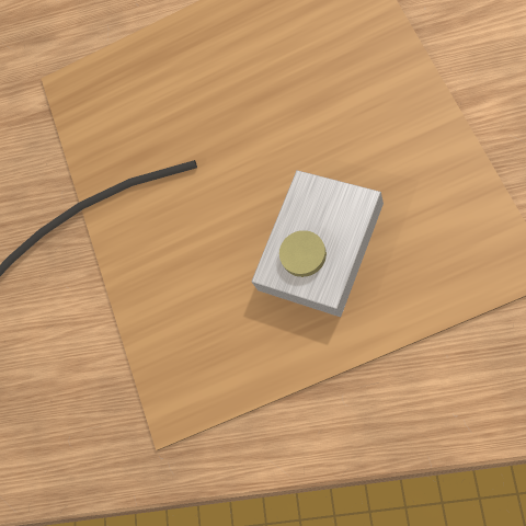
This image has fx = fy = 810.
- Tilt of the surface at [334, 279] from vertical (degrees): 90 deg
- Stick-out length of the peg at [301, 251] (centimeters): 0.6 cm
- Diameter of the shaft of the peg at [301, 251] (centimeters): 2.9 cm
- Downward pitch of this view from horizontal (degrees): 66 deg
